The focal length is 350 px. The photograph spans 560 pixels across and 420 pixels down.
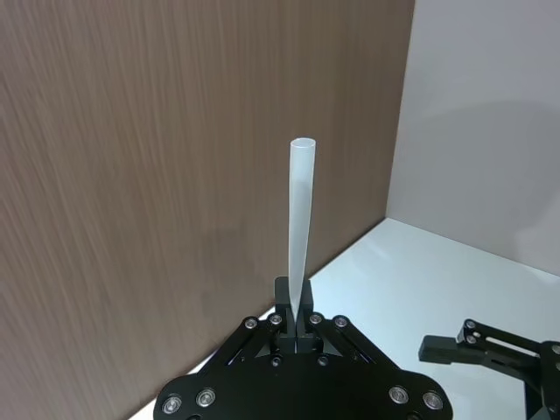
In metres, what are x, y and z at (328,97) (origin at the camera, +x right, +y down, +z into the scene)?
(0.060, -0.136, 0.436)

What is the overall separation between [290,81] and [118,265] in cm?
25.1

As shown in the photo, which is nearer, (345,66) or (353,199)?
(345,66)

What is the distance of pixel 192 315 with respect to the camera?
38.2 centimetres

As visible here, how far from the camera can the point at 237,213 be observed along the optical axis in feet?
1.276

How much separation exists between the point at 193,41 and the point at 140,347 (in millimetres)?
287

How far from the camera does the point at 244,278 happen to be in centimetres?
43.7

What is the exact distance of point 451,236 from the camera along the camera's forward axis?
59.6 cm

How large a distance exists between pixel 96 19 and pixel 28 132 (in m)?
0.084

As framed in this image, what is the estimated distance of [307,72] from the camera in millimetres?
389

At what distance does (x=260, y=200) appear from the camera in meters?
0.411

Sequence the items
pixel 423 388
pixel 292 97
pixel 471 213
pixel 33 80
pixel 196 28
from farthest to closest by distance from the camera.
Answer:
1. pixel 471 213
2. pixel 292 97
3. pixel 196 28
4. pixel 33 80
5. pixel 423 388

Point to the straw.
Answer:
[299,220]

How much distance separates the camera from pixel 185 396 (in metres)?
0.106

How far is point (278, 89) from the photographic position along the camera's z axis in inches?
14.44

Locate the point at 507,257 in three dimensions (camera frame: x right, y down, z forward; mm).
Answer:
(365, 86, 553)

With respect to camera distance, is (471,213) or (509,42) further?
(471,213)

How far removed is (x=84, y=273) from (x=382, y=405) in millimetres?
249
